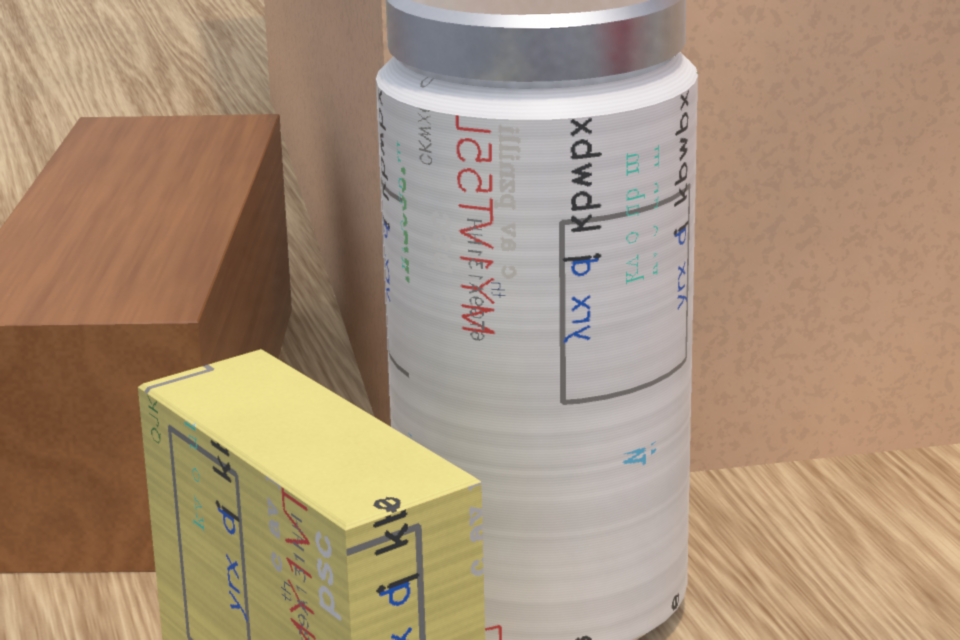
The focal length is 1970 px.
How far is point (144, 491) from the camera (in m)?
0.482
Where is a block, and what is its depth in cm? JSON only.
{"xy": [123, 311], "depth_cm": 47.1}
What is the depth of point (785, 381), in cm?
53.0
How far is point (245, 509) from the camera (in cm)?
36.0
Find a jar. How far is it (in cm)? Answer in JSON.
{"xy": [548, 292], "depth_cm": 40.7}
